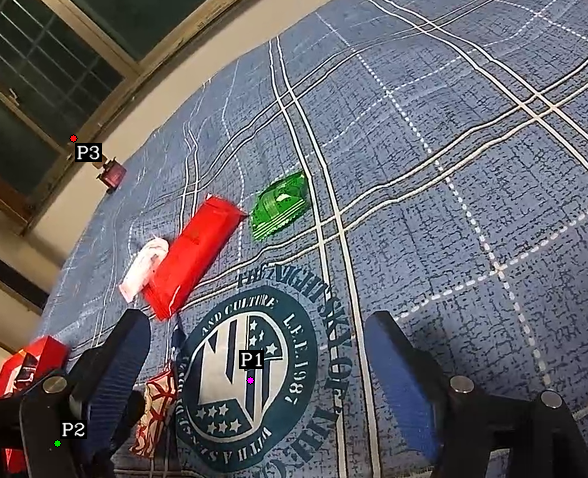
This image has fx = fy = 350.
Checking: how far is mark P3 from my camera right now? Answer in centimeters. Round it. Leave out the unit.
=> 157
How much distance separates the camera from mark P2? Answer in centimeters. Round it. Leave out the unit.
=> 5
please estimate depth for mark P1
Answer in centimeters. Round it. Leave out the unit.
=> 18
